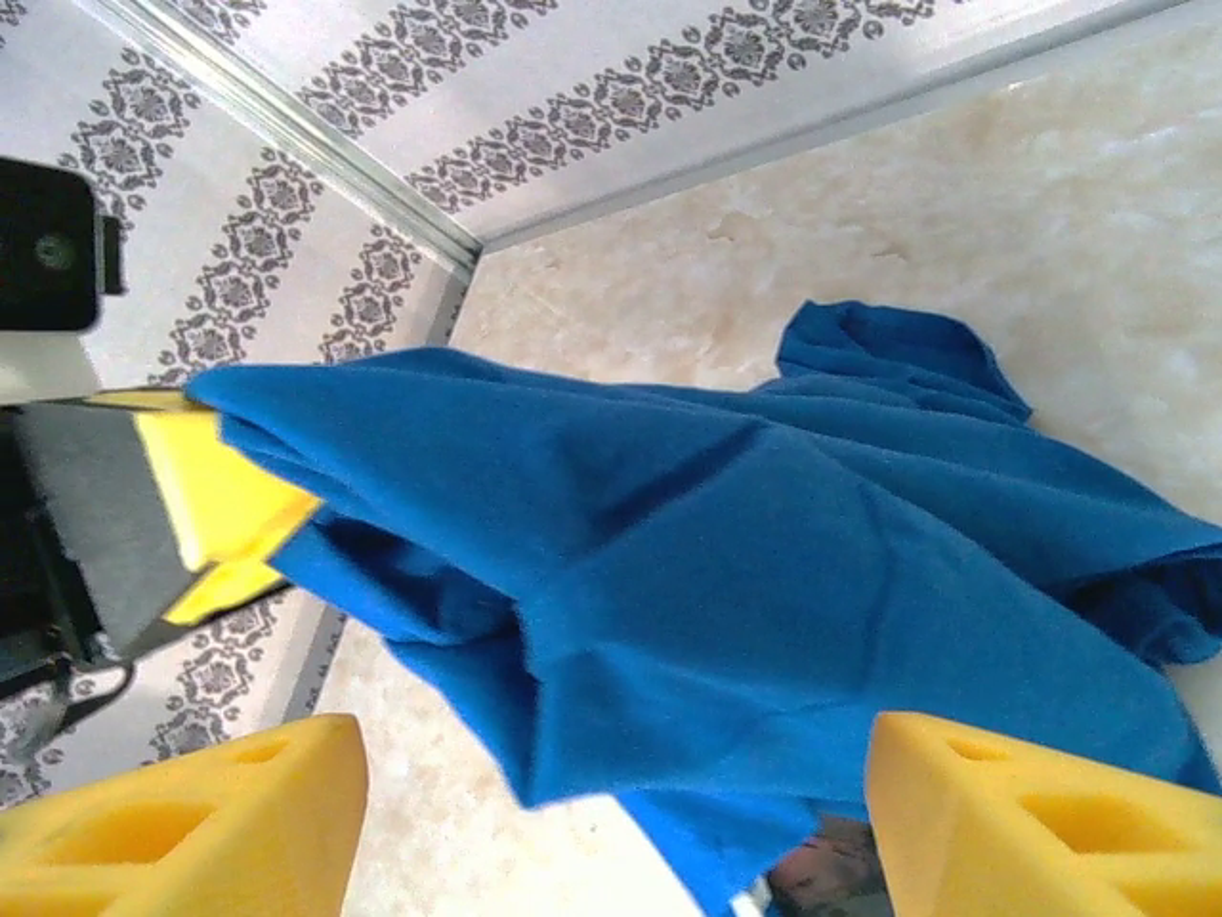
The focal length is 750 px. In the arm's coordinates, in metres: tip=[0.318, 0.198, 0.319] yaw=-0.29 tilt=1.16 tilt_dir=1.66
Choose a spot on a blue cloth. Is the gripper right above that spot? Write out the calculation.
Blue cloth: at (673, 593)
Spot straight below the gripper: (1124, 876)
Offset right in the image: about -0.017 m
Offset up in the image: about 0.038 m
Image right, in the arm's axes = (cos(yaw), sin(yaw)) = (cos(-0.29), sin(-0.29)) = (0.958, -0.286)
Image up, in the arm's axes = (-sin(yaw), cos(yaw)) = (0.286, 0.958)
Move = offset right * image right + offset up * image up = -0.017 * (0.958, -0.286) + 0.038 * (0.286, 0.958) = (-0.005, 0.041) m
Target = tip + move = (0.318, 0.198) + (-0.005, 0.041) = (0.313, 0.239) m
Length of the move = sqrt((-0.005)^2 + 0.041^2) = 0.041 m
Lined up (within 0.02 m)? 0.041 >= 0.02, so no
